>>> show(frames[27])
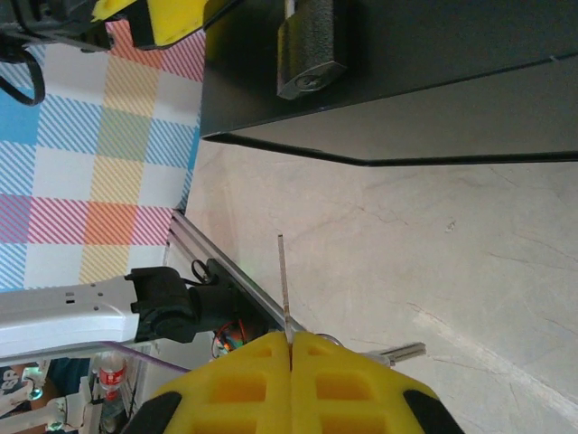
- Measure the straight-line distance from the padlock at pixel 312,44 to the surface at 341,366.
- Roughly 104 millimetres.
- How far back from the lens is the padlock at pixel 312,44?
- Roughly 123 millimetres.
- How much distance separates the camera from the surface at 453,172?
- Roughly 272 millimetres.
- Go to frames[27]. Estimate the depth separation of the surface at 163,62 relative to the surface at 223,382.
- Roughly 574 millimetres.
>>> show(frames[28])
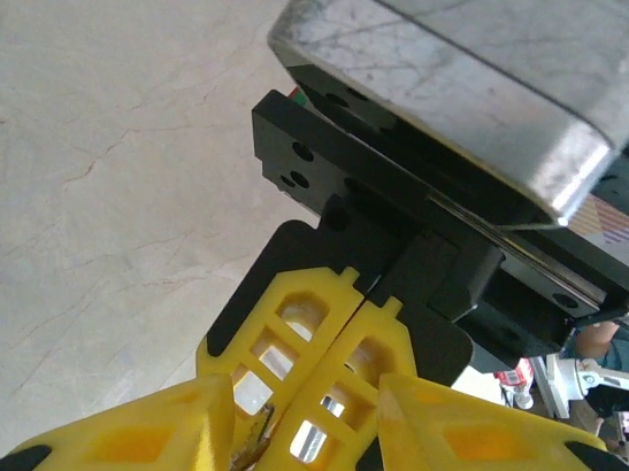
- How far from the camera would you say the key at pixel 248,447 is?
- Roughly 102 millimetres.
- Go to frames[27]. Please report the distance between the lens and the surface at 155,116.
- Roughly 672 millimetres.
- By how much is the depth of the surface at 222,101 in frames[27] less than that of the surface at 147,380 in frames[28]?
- 90 millimetres.
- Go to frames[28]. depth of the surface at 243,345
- Roughly 105 millimetres.
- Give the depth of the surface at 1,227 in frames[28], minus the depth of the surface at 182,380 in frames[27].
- 166 millimetres.
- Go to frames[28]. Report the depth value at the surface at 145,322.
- Roughly 296 millimetres.
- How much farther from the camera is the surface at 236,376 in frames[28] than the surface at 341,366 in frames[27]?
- 34 millimetres.
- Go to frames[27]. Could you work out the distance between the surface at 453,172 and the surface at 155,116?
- Roughly 571 millimetres.
